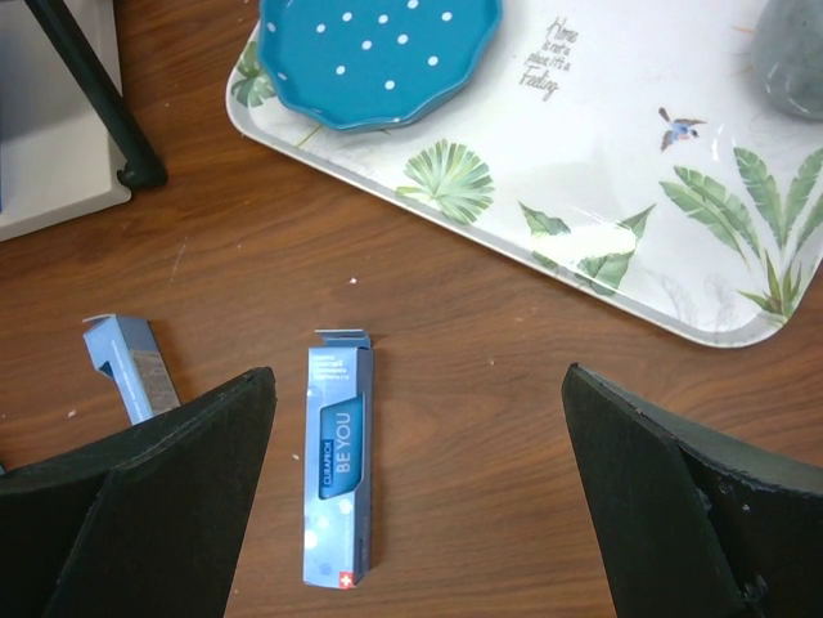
**If the gripper stays where it is, which is farther from its fingertips, the floral-patterned tray near [612, 151] or the blue carton near [341, 366]?**
the floral-patterned tray

**With a forward move of 10 cm, do the fingertips end up beyond where they'd be level with the blue dotted plate near [350, 63]? (yes/no)**
no

**Judging by the photo, are the gripper fingertips left of the blue dotted plate near [350, 63] or right of it?**
right

